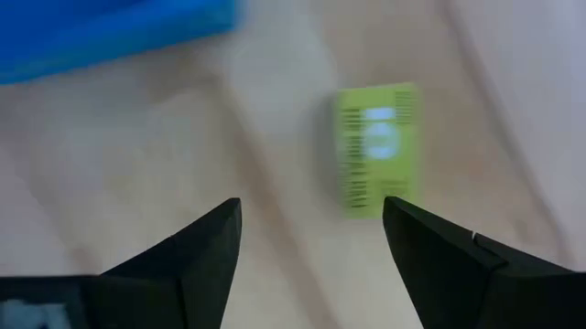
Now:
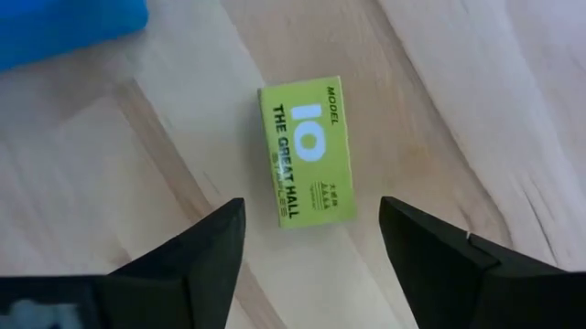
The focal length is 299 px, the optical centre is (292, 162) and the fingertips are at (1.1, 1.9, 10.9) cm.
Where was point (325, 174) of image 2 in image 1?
[392, 172]
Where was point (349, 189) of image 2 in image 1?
[415, 187]
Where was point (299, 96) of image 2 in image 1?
[375, 99]
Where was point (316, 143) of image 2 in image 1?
[386, 143]
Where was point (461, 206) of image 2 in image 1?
[517, 217]
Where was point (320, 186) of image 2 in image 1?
[388, 183]
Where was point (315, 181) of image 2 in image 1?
[384, 177]
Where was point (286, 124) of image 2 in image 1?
[359, 124]
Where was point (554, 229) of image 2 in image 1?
out of view
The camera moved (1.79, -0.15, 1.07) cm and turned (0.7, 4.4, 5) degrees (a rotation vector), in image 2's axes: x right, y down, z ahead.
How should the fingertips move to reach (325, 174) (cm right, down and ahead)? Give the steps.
Match in image 1: (392, 172)
Lens distortion: small
With the camera's turn undone = (392, 172) rotated by (-0.7, -4.4, -5) degrees = (368, 168)
Shift in x = 368 − 325 = 43 px
Pixels from centre = 368 − 292 = 76 px
Depth = (focal length × move right − pixels from centre × move ahead) ÷ shift = (299 × 1.79 − 76 × 1.07) ÷ 43 = (535.21 − 81.32) ÷ 43 = 453.89 ÷ 43 = 10.6 cm
Right of the camera = (x − centre x) × depth ÷ focal length = (325 − 292) × 10.6 ÷ 299 = 1.2 cm
Down from the camera = (y − centre y) × depth ÷ focal length = (174 − 162) × 10.6 ÷ 299 = 0.4 cm
From the fingertips = (right, down, depth) − fingertips = (1.2, 0.4, 10.6) − (1.1, 1.9, 10.9) = (0.1, -1.5, -0.3) cm
If I closed now, would that point be between the fingertips? maybe
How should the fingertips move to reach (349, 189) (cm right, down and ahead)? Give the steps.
Match in image 1: (415, 187)
Lens distortion: small
With the camera's turn undone = (415, 187) rotated by (-0.7, -4.4, -5) degrees = (391, 180)
Shift in x = 391 − 349 = 42 px
Pixels from centre = 391 − 292 = 99 px
Depth = (focal length × move right − pixels from centre × move ahead) ÷ shift = (299 × 1.79 − 99 × 1.07) ÷ 42 = (535.21 − 105.93) ÷ 42 = 429.28 ÷ 42 = 10.2 cm
Right of the camera = (x − centre x) × depth ÷ focal length = (349 − 292) × 10.2 ÷ 299 = 1.9 cm
Down from the camera = (y − centre y) × depth ÷ focal length = (189 − 162) × 10.2 ÷ 299 = 0.9 cm
From the fingertips = (right, down, depth) − fingertips = (1.9, 0.9, 10.2) − (1.1, 1.9, 10.9) = (0.8, -1.0, -0.7) cm
If I closed now, would that point be between the fingertips? maybe
